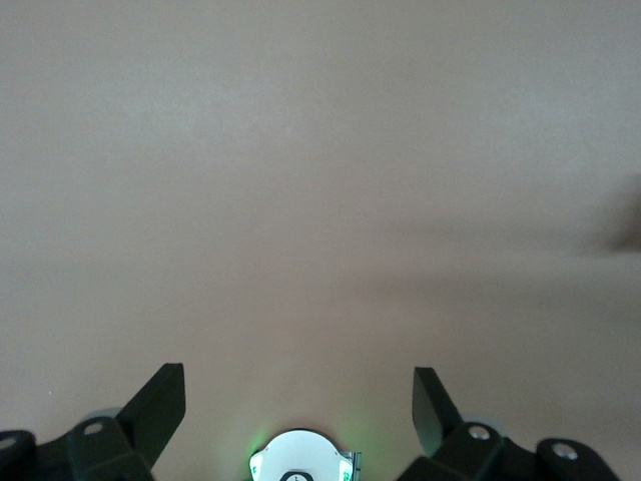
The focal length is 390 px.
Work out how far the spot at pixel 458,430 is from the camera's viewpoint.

Maybe 0.109 metres.

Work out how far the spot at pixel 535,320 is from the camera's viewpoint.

Maybe 0.613 metres.

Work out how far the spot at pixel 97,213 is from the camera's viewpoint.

Maybe 0.614 metres.

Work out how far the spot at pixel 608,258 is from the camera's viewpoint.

Maybe 0.586 metres.

